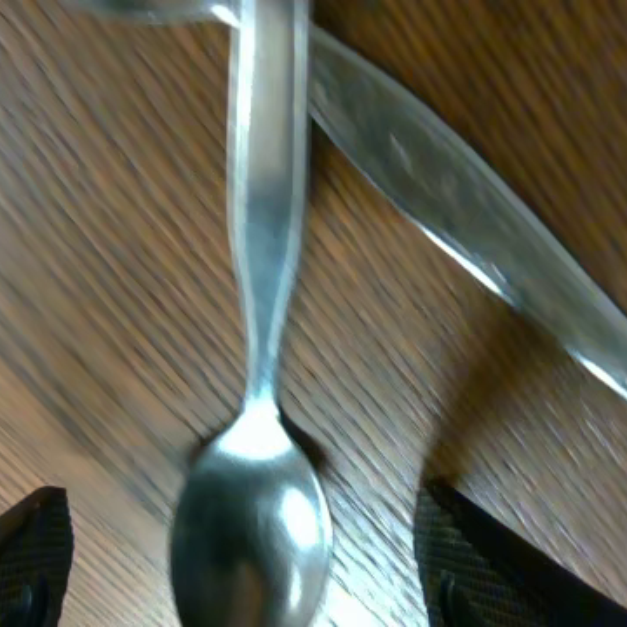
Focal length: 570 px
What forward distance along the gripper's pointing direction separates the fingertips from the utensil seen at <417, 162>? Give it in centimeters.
0.6
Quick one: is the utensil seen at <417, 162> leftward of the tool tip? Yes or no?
no
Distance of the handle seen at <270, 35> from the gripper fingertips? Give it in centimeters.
7.3
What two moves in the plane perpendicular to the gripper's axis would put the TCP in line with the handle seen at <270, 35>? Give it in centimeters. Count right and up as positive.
0.4, 7.3
